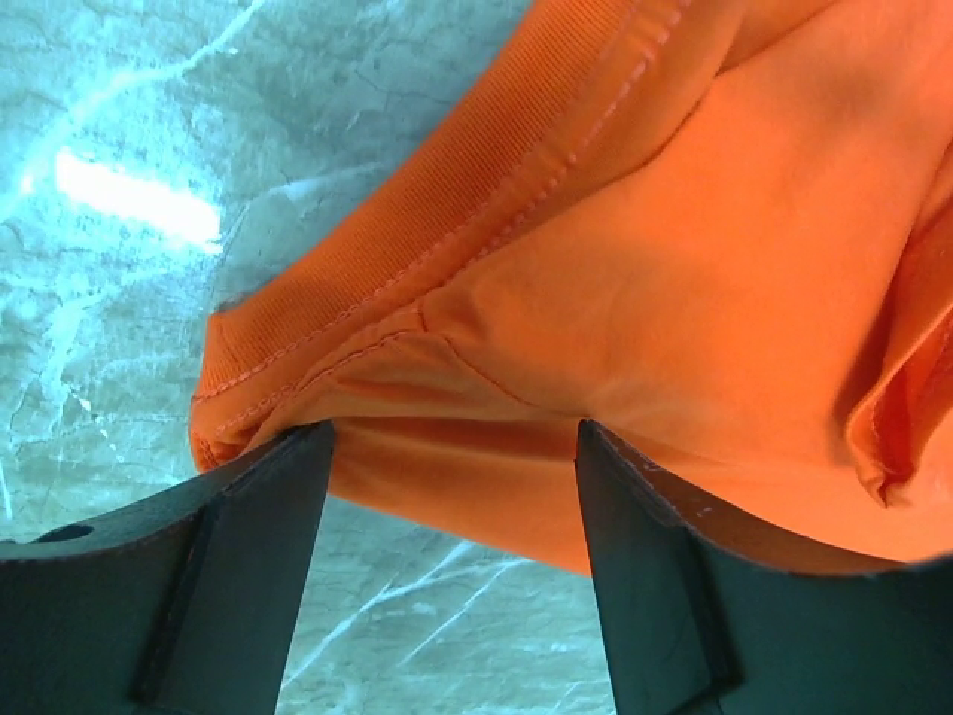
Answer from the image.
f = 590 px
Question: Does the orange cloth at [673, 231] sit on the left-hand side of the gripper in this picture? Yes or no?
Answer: No.

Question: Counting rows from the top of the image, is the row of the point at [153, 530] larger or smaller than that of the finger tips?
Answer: Larger.

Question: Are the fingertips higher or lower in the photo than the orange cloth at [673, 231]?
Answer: Lower.

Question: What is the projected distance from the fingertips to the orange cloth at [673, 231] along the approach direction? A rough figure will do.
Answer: Approx. 3 centimetres.

